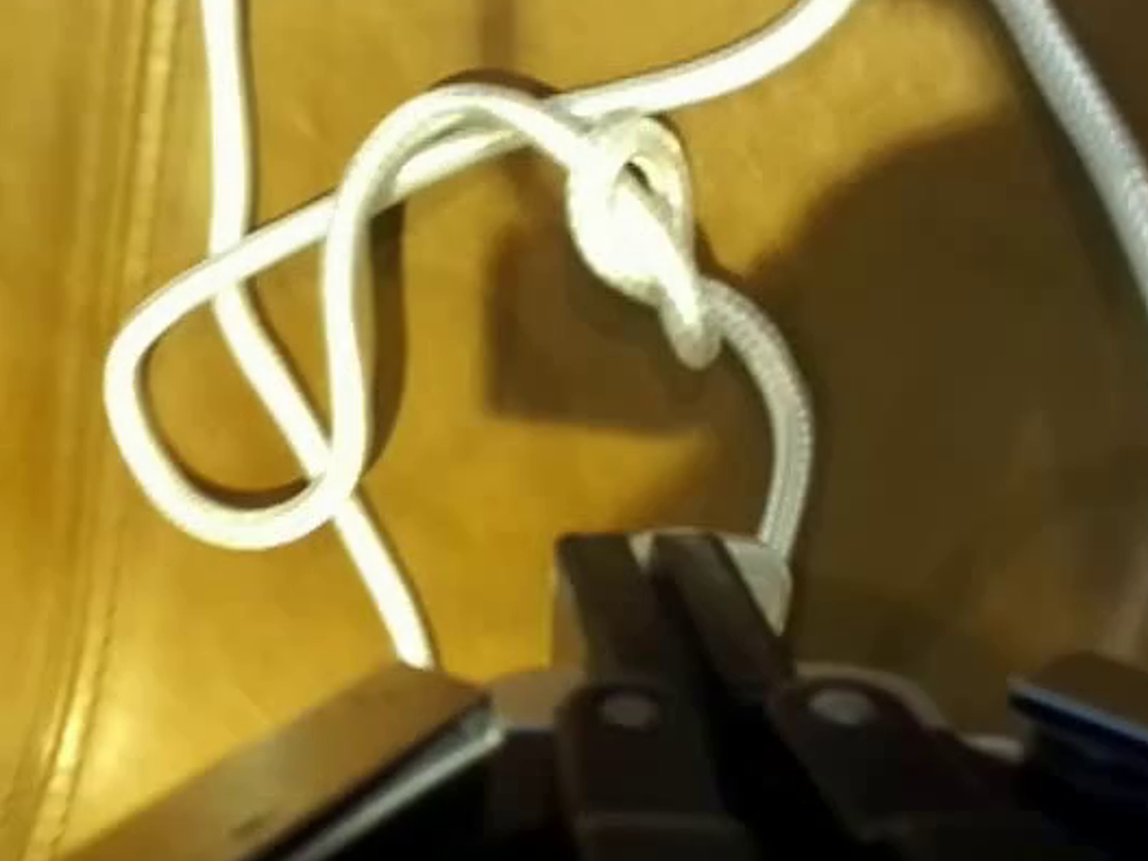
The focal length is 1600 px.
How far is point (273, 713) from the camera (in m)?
0.303
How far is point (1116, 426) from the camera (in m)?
0.243
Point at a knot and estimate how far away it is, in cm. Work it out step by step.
Position in the image: (626, 182)
Edge pixels: (581, 256), (694, 235)
Size in the image = √((694 - 581)² + (256 - 235)²) = 115 px
Real size ≈ 1.7 cm
Depth = focal length × real size / size in the image = 1600 × 1.7 / 115 = 23.7 cm
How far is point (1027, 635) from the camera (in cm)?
25.7
